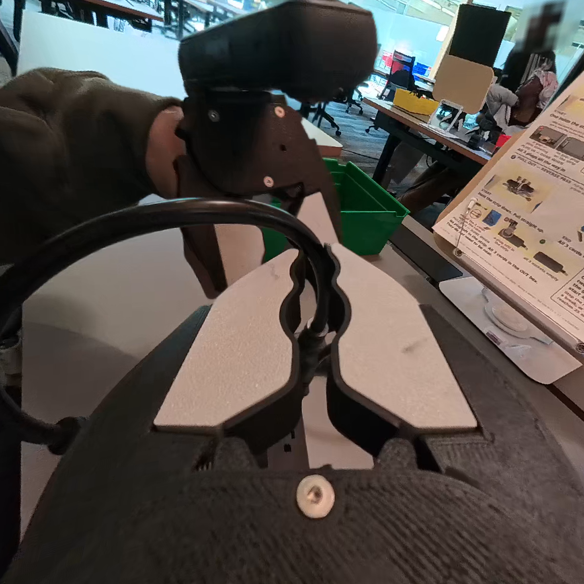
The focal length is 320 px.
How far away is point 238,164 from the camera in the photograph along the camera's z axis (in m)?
0.172

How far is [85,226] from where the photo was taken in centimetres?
9.4

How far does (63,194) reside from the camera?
23.4 cm

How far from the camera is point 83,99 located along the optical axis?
0.696 ft

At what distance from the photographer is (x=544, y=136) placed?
0.434 m

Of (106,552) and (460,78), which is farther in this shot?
(460,78)

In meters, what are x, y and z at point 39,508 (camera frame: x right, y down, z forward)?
(-0.041, 0.035, 0.059)

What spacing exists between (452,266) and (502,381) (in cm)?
66.3

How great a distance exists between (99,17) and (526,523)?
10.759ft

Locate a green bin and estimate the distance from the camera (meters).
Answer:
(363, 215), 0.508 meters

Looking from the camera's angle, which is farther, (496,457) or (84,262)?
(84,262)

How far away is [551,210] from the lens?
1.368 feet

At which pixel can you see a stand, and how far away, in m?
(576,219), 0.398 m

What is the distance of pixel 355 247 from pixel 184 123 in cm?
45.1

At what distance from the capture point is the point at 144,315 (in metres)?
0.390

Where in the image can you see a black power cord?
(138,216)

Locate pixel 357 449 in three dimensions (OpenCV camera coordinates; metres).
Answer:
(0.067, 0.155, 0.331)

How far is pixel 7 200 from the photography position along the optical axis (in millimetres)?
234

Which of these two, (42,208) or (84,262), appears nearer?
(42,208)

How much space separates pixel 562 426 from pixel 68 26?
191.0 centimetres
